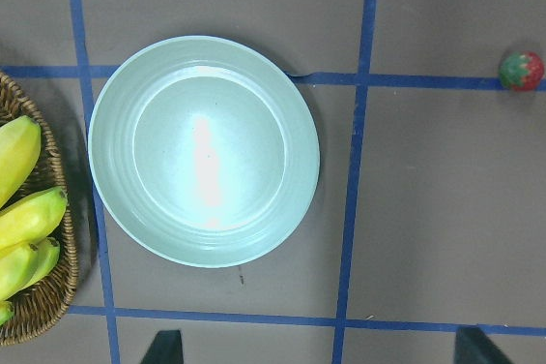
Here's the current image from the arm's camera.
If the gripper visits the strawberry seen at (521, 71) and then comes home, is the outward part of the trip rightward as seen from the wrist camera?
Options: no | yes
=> yes
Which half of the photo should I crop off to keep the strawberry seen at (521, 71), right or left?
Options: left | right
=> left
